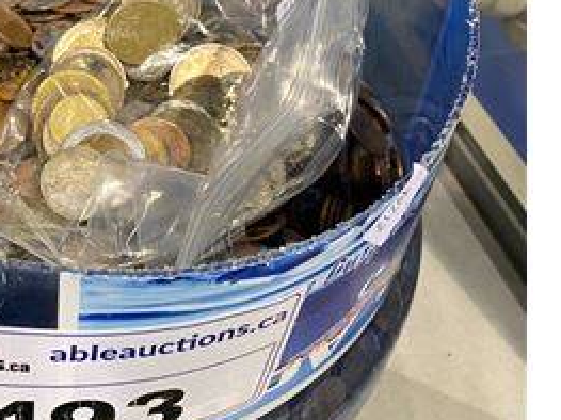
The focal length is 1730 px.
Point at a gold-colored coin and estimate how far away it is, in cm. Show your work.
Location: (205, 65)
Opposite edges: (167, 79), (244, 56)
Apparent size = sqrt((244 - 167)^2 + (79 - 56)^2) = 80 px
True size ≈ 2.4 cm
Distance from the camera = focal length * true size / apparent size = 1730 * 2.4 / 80 = 51.9 cm
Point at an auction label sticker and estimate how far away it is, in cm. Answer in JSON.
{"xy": [69, 384], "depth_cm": 42.5}
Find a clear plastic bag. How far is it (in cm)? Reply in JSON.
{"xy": [207, 97], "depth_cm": 51.1}
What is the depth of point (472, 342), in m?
0.596
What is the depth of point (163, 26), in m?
0.536
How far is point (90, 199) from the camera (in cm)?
46.6
